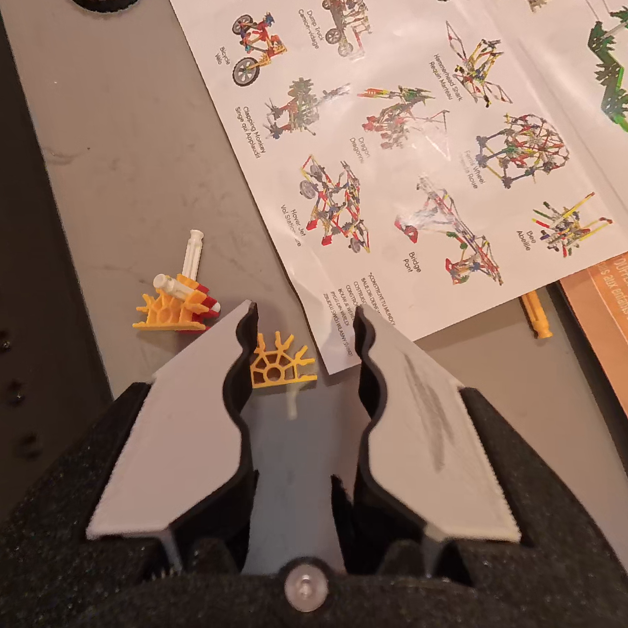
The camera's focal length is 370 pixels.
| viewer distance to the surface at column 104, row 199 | 18 centimetres |
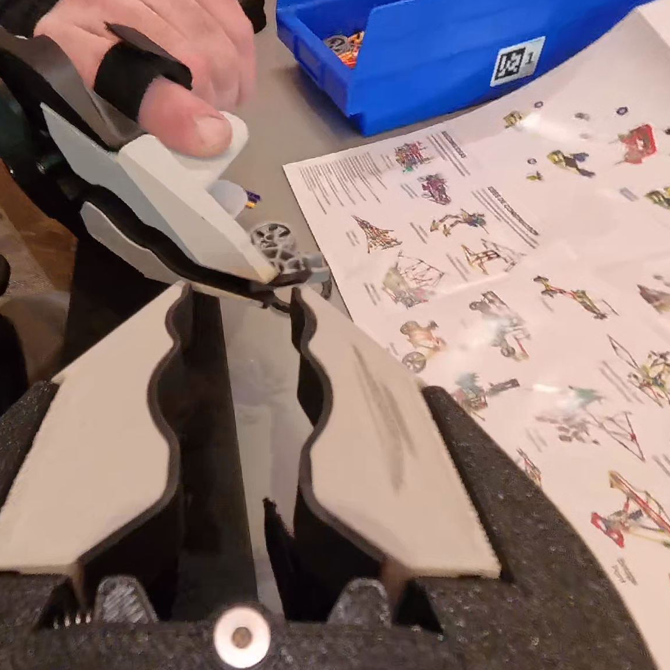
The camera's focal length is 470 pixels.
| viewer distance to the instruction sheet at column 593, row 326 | 29 centimetres |
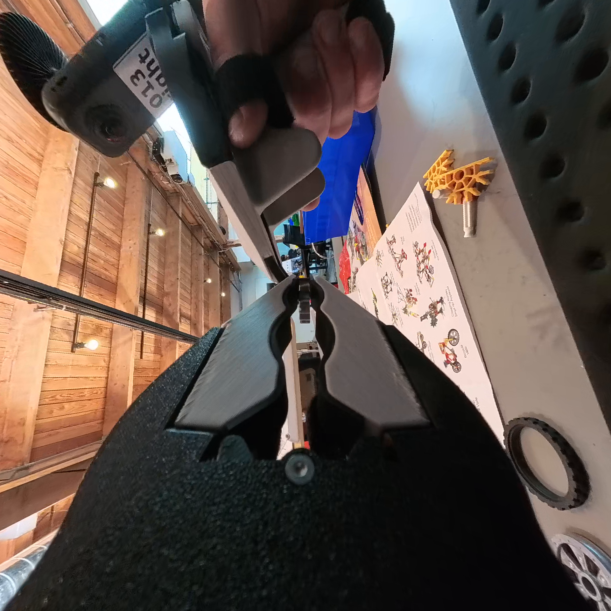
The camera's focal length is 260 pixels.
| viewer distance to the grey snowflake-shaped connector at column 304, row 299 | 13 centimetres |
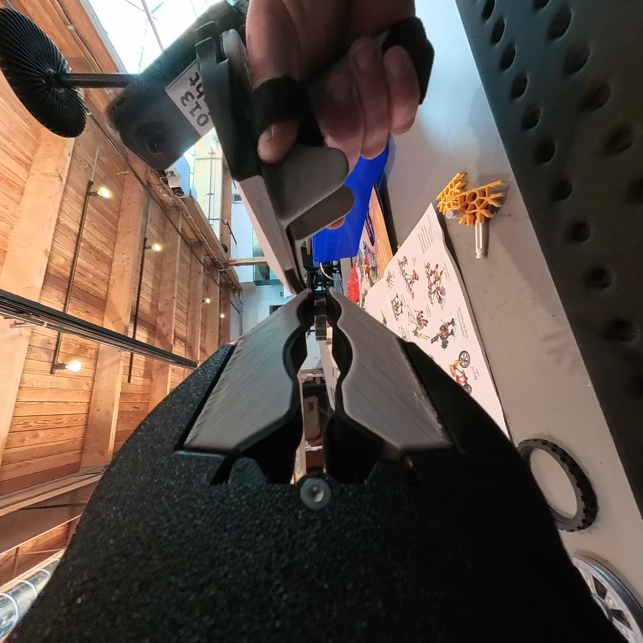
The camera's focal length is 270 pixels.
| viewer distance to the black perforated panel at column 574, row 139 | 11 centimetres |
